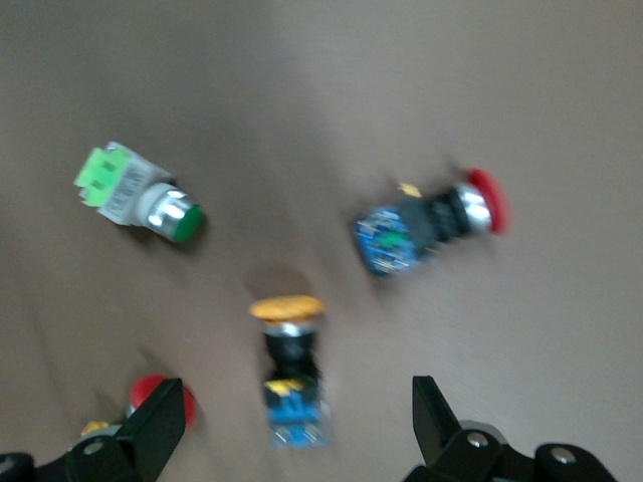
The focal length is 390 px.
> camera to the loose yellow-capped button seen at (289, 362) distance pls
201 mm, roughly.
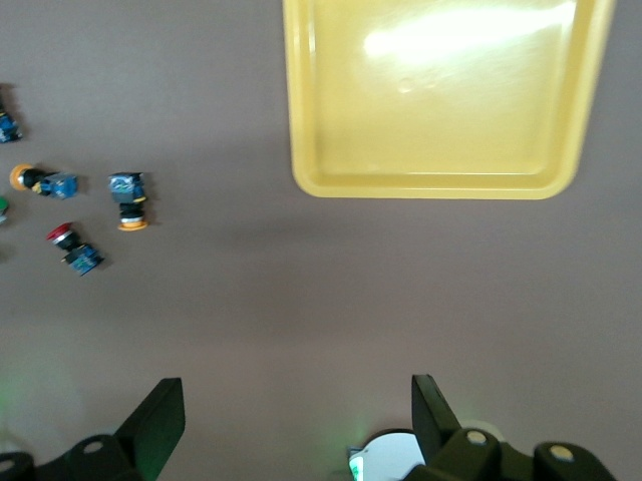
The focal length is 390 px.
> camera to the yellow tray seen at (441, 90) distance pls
454 mm, roughly.
